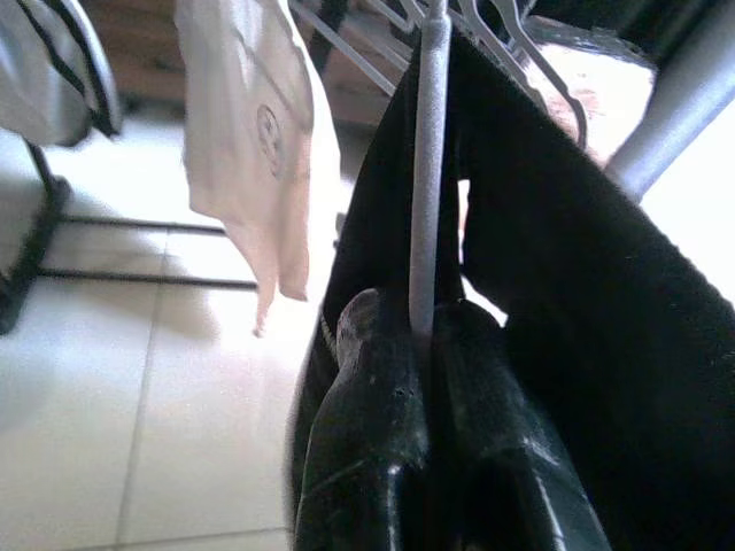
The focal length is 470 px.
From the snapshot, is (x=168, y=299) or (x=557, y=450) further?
(x=168, y=299)

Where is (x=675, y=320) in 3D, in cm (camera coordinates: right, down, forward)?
(4.3, 0.6, 6.4)

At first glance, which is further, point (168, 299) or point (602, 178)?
point (168, 299)

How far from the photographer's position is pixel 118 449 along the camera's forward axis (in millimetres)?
714

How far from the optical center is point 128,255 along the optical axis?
3.010ft

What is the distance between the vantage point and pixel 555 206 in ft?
0.267

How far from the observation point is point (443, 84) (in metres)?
0.081

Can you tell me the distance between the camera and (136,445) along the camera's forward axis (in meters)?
0.724

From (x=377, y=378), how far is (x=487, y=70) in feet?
0.213

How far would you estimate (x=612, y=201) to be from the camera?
71 millimetres

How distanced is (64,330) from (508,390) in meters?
0.922

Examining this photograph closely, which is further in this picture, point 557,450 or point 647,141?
point 647,141

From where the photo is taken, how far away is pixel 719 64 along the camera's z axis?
3.111 ft

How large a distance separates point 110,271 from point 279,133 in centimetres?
58.3

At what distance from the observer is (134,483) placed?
69.3 centimetres

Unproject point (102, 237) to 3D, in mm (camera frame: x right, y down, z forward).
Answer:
(-534, -82, 925)

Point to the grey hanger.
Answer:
[428,172]
